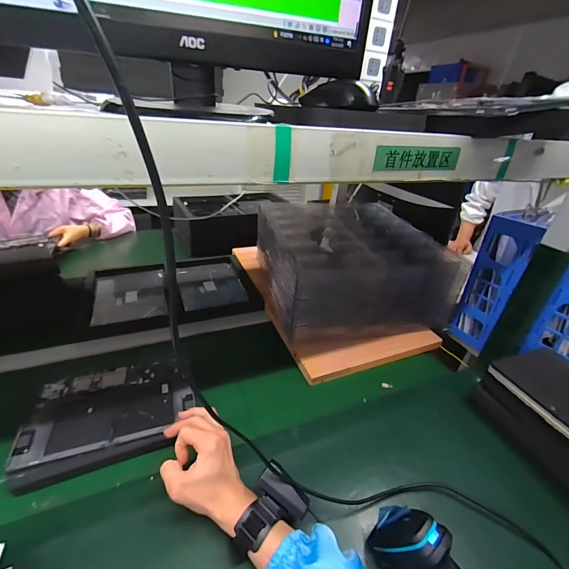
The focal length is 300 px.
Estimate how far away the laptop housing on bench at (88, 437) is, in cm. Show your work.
Endpoints: (5, 466), (195, 402)
Real size ≈ 33.4 cm
Apparent size = √((195 − 5)² + (466 − 402)²) = 200 px
Depth = focal length × real size / apparent size = 300 × 33.4 / 200 = 50.1 cm
